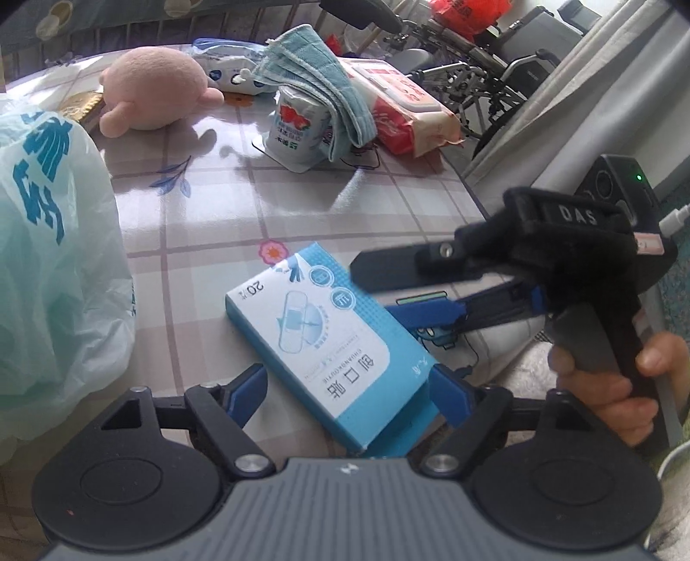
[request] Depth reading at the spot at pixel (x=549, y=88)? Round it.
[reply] 67 cm
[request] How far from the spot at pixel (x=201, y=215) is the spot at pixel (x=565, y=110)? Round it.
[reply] 96 cm
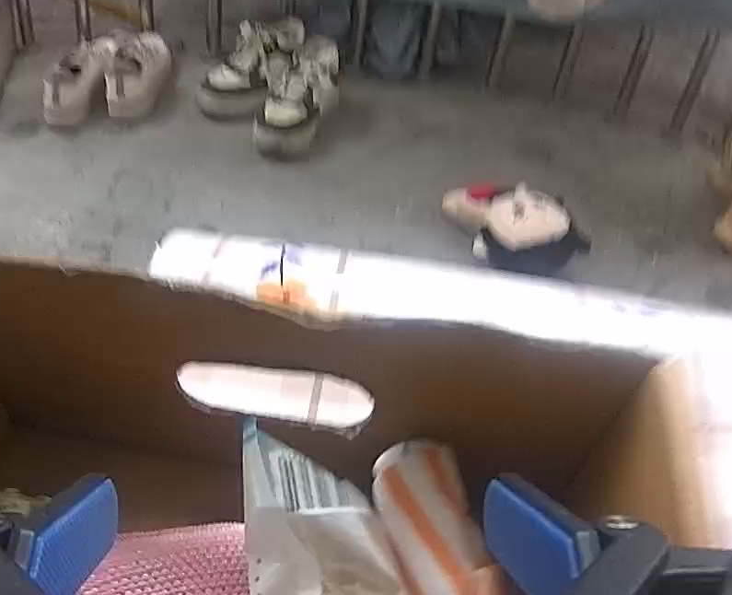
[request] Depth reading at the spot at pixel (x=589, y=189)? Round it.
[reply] 118 cm
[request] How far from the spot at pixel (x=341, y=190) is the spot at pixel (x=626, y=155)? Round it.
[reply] 60 cm
